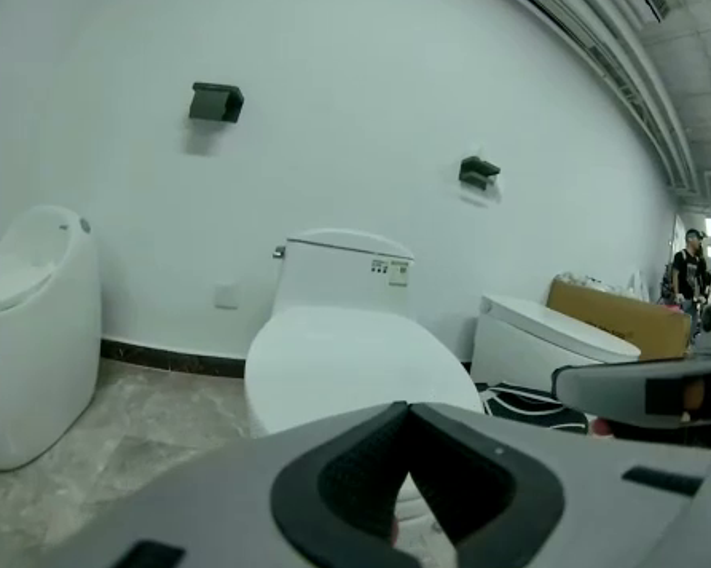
Q: What's farther from the viewpoint: the surface at <528, 268> or the surface at <321, 122>?
A: That would be the surface at <528, 268>.
Q: depth of the surface at <560, 225>
A: I'd estimate 1173 millimetres.
Q: Estimate how far from the lens the surface at <493, 128> is.
A: The surface at <493, 128> sits about 983 millimetres away.
